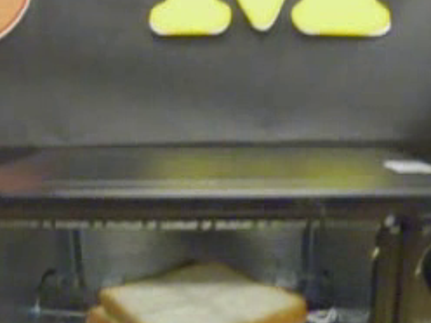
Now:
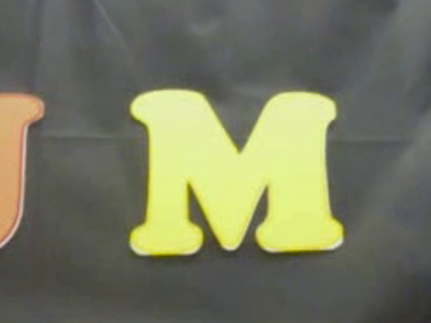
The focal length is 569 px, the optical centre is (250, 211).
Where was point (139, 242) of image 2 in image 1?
[160, 20]
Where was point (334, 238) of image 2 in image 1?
[380, 24]
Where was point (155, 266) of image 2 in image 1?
[178, 51]
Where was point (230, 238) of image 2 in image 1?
[262, 18]
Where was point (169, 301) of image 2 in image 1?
[194, 87]
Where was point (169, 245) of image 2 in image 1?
[194, 23]
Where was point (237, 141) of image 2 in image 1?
out of view
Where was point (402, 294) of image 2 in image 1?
out of view
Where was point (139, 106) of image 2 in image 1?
out of view
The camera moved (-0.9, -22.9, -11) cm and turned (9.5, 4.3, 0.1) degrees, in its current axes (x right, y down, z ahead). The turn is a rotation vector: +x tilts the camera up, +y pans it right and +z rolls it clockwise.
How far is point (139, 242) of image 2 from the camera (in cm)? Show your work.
Same point in image 1: (160, 20)
Lens distortion: too large to triangulate
Depth ≈ 88.7 cm
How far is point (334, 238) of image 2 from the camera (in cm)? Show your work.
Same point in image 1: (380, 24)
Lens distortion: too large to triangulate
Depth ≈ 93.5 cm
